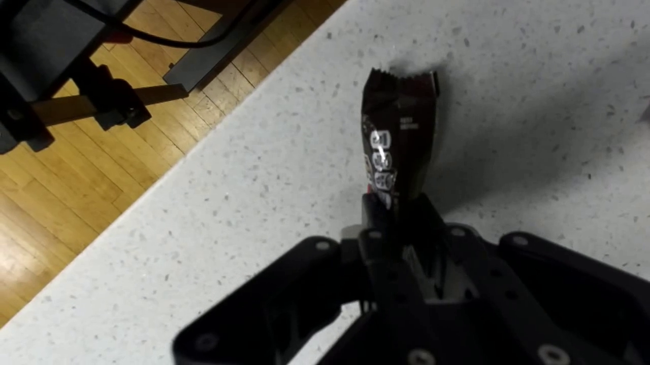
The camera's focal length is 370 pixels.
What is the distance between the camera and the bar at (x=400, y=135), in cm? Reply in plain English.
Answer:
Estimated at 13.9 cm.
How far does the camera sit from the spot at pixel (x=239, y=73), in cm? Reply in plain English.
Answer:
The depth is 102.7 cm.
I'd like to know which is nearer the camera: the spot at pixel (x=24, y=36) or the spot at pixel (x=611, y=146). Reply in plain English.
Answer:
The spot at pixel (x=611, y=146) is nearer.
